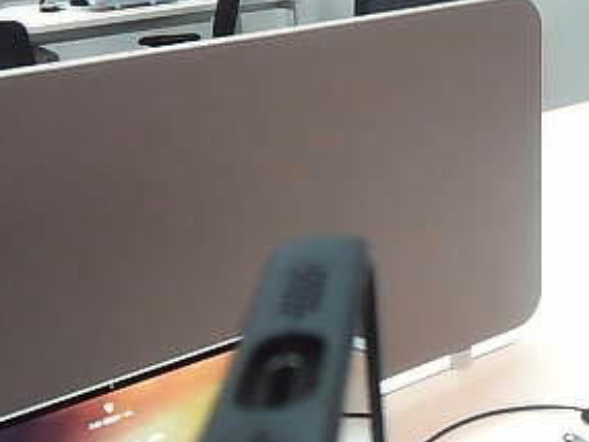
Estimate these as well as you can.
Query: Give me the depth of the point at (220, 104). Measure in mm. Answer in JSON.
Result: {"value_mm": 720}
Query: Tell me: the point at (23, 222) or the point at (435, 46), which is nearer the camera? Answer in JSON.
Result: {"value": "point at (23, 222)"}
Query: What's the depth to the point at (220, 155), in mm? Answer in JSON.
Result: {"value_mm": 729}
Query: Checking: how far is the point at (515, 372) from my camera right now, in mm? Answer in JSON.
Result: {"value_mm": 889}
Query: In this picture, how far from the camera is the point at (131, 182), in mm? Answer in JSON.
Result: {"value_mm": 703}
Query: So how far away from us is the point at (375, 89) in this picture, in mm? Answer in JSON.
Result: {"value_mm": 777}
